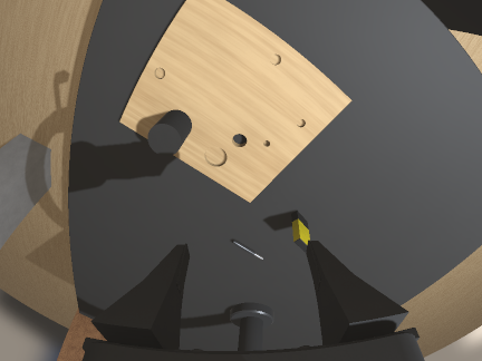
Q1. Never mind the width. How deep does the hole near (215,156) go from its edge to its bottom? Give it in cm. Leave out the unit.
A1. 0.5

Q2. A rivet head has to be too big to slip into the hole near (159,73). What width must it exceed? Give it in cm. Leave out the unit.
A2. 1.2

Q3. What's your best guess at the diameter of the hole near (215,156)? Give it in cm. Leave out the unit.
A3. 2.5

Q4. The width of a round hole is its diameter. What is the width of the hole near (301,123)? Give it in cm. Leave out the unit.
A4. 0.9

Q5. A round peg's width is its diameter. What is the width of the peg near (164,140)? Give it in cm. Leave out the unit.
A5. 3.3

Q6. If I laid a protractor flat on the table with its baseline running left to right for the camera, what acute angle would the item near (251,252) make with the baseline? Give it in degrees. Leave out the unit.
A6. 39

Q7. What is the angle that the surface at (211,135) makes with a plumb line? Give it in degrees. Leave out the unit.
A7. 90

